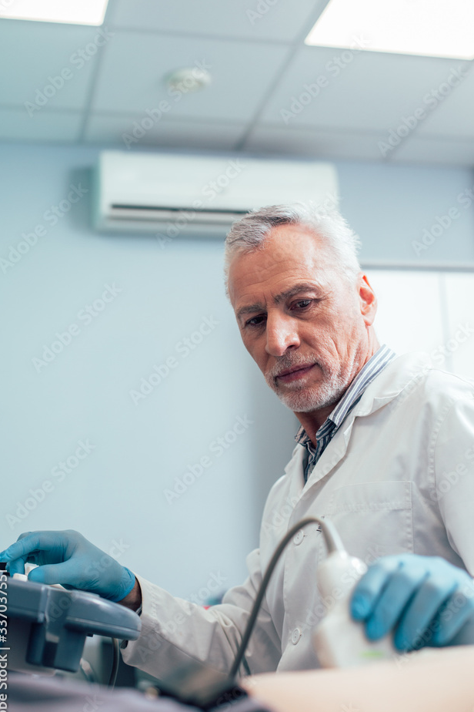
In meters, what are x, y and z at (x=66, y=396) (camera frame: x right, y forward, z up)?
(-0.65, 2.56, -0.15)

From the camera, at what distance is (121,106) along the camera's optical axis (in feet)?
8.00

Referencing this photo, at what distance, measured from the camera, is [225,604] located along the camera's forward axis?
4.15 ft

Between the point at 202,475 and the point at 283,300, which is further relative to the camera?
the point at 202,475

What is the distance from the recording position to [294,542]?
1.11m

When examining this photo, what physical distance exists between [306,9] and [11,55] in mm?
936

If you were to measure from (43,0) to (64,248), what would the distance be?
0.95 metres

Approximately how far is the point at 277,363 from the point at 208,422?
1.47 meters

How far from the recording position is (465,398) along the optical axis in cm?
99

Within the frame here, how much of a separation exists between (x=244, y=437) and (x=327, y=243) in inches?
59.4

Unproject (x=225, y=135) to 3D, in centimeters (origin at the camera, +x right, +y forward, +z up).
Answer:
(-5, 268, 88)

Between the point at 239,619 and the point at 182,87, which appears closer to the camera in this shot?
the point at 239,619

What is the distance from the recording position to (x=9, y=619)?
53 centimetres

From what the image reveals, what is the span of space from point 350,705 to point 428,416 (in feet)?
2.17

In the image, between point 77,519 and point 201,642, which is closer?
point 201,642

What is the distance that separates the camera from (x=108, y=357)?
262 centimetres

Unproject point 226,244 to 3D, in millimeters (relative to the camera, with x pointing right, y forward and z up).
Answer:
(-22, 1392, 231)

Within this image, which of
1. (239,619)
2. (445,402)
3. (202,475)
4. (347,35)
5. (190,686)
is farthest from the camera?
(202,475)

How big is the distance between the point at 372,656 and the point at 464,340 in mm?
2145

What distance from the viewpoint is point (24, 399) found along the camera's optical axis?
2519mm

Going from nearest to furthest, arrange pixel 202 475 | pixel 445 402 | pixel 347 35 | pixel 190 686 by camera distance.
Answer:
pixel 190 686 → pixel 445 402 → pixel 347 35 → pixel 202 475

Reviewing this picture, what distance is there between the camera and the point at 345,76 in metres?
2.31

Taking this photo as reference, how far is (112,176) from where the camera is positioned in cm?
257
